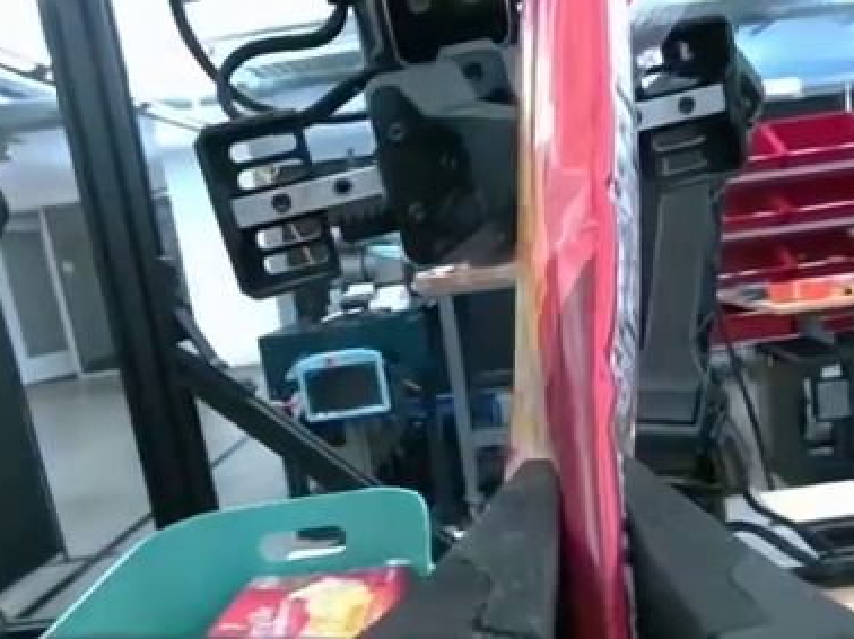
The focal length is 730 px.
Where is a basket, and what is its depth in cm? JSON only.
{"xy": [177, 581], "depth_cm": 46.8}
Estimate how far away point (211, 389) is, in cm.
48.7
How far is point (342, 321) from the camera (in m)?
2.580
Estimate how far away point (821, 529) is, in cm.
55.8
